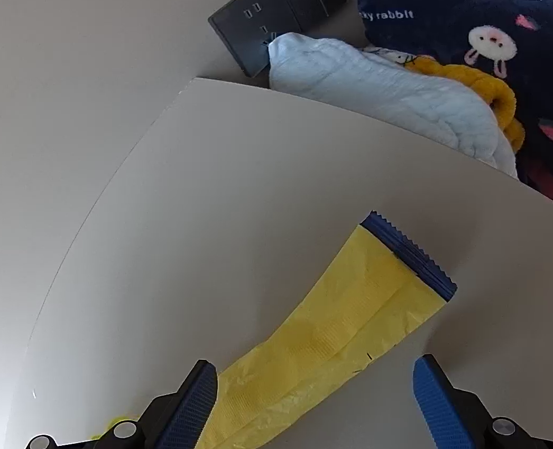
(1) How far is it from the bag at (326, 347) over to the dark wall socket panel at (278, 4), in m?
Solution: Somewhere around 0.328 meters.
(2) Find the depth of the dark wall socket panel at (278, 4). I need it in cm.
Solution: 28.4 centimeters.
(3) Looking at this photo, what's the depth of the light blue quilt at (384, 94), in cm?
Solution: Estimated at 22.5 centimeters.
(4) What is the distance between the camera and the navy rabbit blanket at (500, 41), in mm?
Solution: It's 196 millimeters away.
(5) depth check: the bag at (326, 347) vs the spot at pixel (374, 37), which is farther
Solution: The spot at pixel (374, 37), it's more distant.
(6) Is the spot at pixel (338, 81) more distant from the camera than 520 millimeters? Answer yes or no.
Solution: No.
